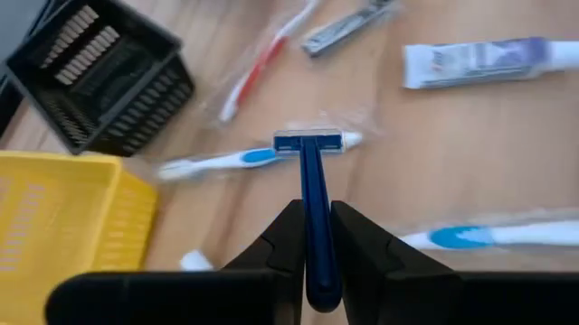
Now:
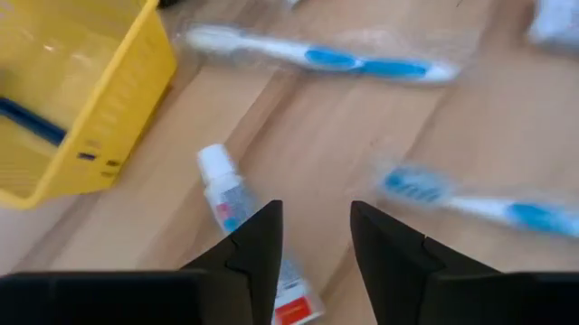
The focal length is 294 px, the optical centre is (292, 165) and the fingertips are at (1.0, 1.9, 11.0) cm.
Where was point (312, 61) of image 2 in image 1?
[247, 162]
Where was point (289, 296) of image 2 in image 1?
out of view
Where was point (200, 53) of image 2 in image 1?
[171, 182]
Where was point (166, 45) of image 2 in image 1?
[143, 186]
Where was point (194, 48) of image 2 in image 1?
[166, 180]
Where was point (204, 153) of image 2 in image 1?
[185, 258]
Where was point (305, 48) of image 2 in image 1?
[239, 154]
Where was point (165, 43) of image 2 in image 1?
[141, 186]
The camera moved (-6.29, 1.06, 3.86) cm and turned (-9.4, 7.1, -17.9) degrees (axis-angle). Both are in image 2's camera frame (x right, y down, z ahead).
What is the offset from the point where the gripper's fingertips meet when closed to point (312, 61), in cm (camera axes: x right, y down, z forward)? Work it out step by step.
Same point in image 1: (247, 162)
Lens distortion: small
With the camera's turn undone = (247, 162) rotated by (9.4, -7.1, 17.9) degrees = (219, 93)
Disparity in x = 219 - 312 = -93 px
Pixels from centre = 219 - 292 = -73 px
Depth = (focal length * move right - pixels from centre * move ahead) / disparity = (294 * (-6.29) - (-73) * 3.86) / (-93) = (-1849.26 - (-281.78)) / (-93) = -1567.48 / (-93) = 16.9 cm
Right of the camera = (x - centre x) * depth / focal length = (312 - 292) * 16.9 / 294 = 1.1 cm
Down from the camera = (y - centre y) * depth / focal length = (61 - 165) * 16.9 / 294 = -6.0 cm
From the fingertips = (right, down, depth) - fingertips = (1.1, -6.0, 16.9) - (1.0, 1.9, 11.0) = (0.1, -7.9, 5.9) cm
Between the fingers? no
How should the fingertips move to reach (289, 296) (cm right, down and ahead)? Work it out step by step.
Same point in image 1: out of view, so can't triangulate
Depth by eye ≈ 15.0 cm
Right of the camera = (x - centre x) * depth / focal length = (289 - 292) * 15.0 / 294 = -0.2 cm
Down from the camera = (y - centre y) * depth / focal length = (296 - 165) * 15.0 / 294 = 6.7 cm
From the fingertips = (right, down, depth) - fingertips = (-0.2, 6.7, 15.0) - (1.0, 1.9, 11.0) = (-1.2, 4.8, 4.0) cm
Between the fingers? no
